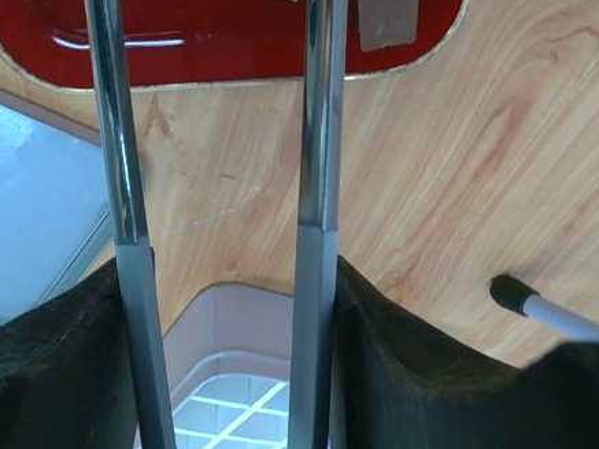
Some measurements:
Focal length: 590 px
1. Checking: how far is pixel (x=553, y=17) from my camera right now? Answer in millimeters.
239 millimeters or so.
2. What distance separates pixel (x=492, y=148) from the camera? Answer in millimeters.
It's about 291 millimeters away.
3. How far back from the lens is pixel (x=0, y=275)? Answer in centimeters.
Estimated at 31.4 centimeters.
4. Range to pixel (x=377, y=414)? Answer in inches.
2.9 inches from the camera.
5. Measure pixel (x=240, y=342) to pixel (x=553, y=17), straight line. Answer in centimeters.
~21.6 centimeters
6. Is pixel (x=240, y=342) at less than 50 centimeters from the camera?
Yep.
